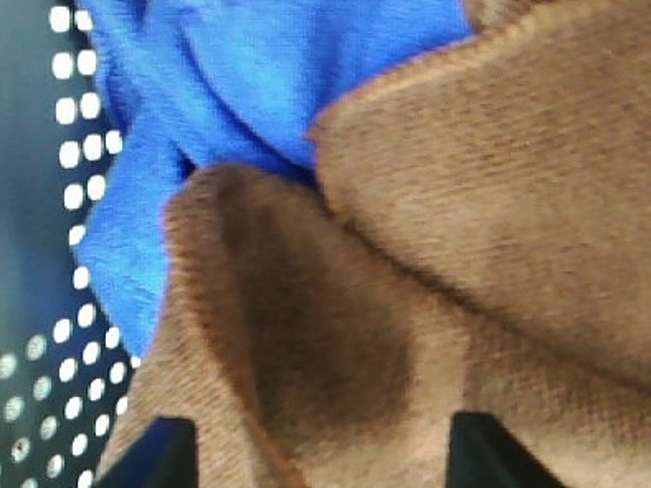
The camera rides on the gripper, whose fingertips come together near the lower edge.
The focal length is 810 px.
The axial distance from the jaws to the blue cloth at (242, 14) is 2.0 inches.
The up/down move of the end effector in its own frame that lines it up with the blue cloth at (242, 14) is 2.4 inches up.
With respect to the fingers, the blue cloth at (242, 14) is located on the left.
